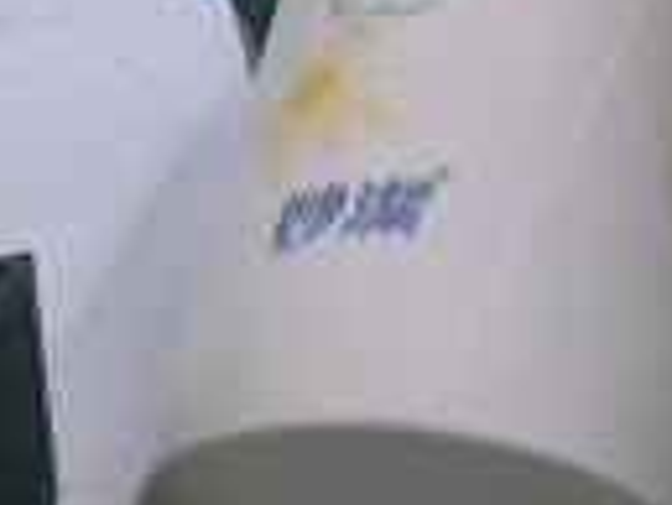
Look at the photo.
nearer of the surface at (x=591, y=221) and the surface at (x=226, y=13):
the surface at (x=591, y=221)
real distance the surface at (x=195, y=434) to the surface at (x=591, y=221):
34 mm
distance between the surface at (x=513, y=455) and the surface at (x=226, y=13):
345 mm
direct distance the surface at (x=539, y=205)–the surface at (x=622, y=252):
7 mm
the surface at (x=622, y=252) distance from viewpoint:
85 mm
sensor-to-surface at (x=278, y=236) distance:
89 mm
depth reading for the surface at (x=513, y=455):
76 mm
